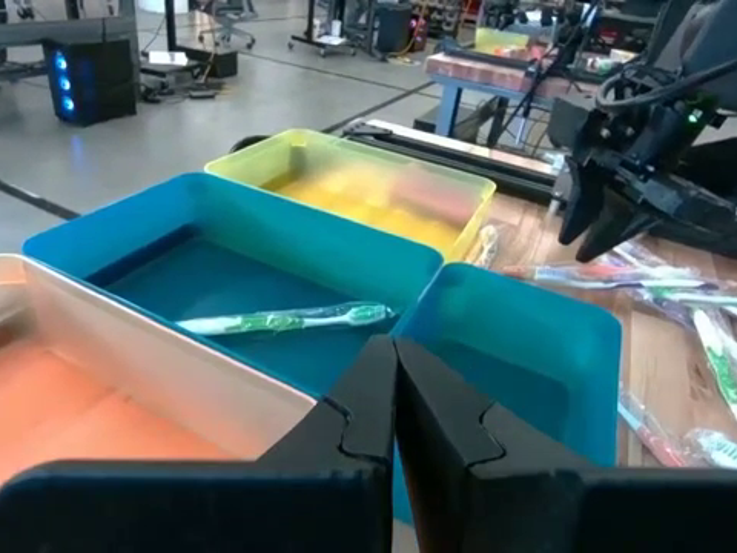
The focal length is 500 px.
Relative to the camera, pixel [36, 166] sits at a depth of 253.5cm.
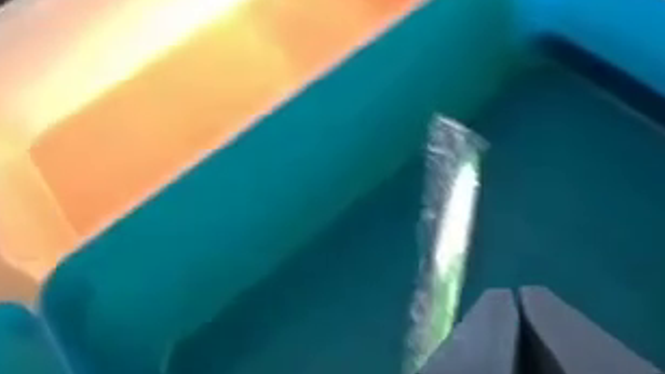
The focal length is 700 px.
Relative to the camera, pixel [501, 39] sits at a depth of 32.5cm.
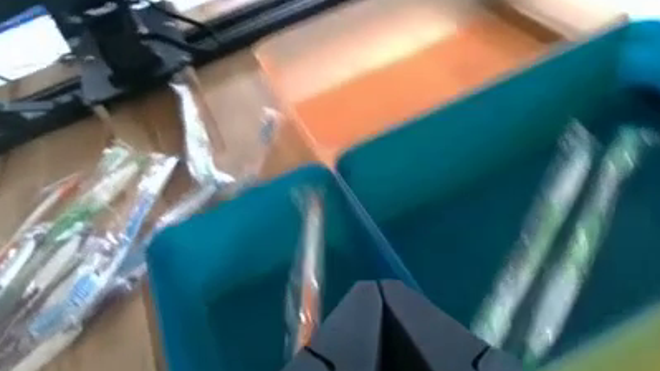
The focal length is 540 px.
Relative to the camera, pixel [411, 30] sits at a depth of 52.3cm.
